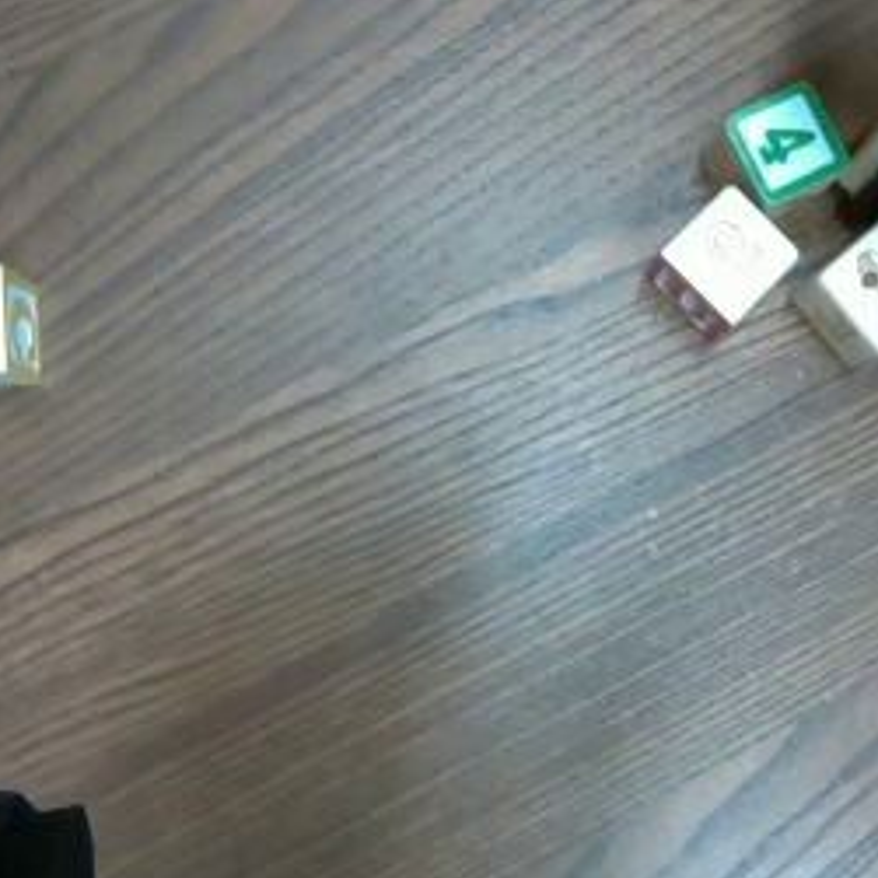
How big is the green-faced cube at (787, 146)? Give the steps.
Physical size: about 3.0 cm
Opposite edges: (764, 99), (809, 190)
Size in the image = sqrt((809 - 764)^2 + (190 - 99)^2) = 102 px
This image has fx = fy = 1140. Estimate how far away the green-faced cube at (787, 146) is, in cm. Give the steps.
Distance = focal length * physical size / size in the image = 1140 * 3.0 / 102 = 33.5 cm
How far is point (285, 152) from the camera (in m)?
0.345
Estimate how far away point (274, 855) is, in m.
0.334
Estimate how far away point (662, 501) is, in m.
0.355
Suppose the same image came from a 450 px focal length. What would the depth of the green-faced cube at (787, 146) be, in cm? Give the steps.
Distance = focal length * physical size / size in the image = 450 * 3.0 / 102 = 13.2 cm
